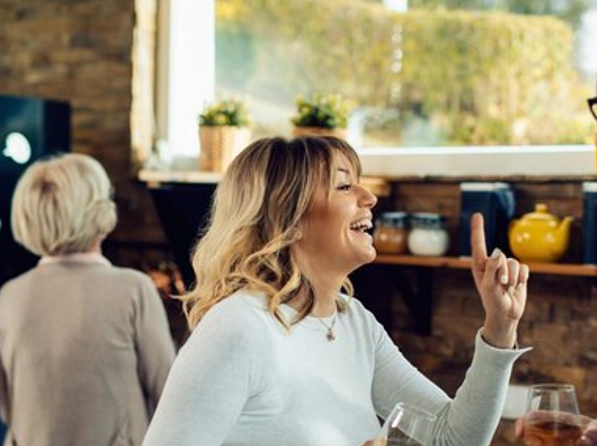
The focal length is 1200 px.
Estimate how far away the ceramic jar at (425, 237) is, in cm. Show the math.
Edges: (428, 212), (428, 256)
True size: about 11.9 cm
Size in pixels = 256 - 212 = 44 px
Depth = focal length * true size / size in pixels = 1200 * 11.9 / 44 = 324.5 cm
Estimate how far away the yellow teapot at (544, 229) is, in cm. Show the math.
Edges: (508, 233), (570, 233)
True size: about 15.4 cm
Size in pixels = 570 - 508 = 62 px
Depth = focal length * true size / size in pixels = 1200 * 15.4 / 62 = 298.1 cm
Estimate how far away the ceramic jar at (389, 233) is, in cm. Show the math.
Edges: (390, 211), (390, 254)
True size: about 11.6 cm
Size in pixels = 254 - 211 = 43 px
Depth = focal length * true size / size in pixels = 1200 * 11.6 / 43 = 323.7 cm
